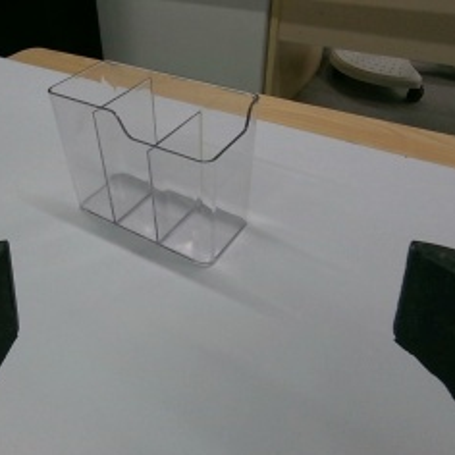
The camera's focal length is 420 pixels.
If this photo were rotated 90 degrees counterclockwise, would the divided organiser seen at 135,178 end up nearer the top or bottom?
bottom
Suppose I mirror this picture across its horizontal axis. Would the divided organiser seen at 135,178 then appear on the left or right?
left
